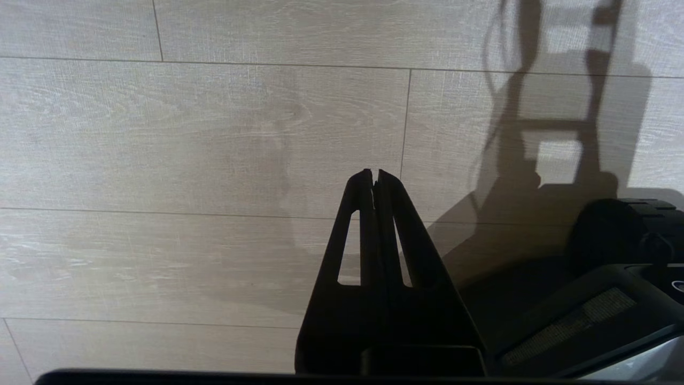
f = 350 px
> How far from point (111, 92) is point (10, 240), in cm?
I get 29.5cm.
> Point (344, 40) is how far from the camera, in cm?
38.5cm or so.
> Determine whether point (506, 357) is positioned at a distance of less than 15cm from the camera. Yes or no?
No
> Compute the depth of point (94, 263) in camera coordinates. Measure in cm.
Roughly 51.4cm.
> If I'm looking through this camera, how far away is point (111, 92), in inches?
Close to 16.3in.
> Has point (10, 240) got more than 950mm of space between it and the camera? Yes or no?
No
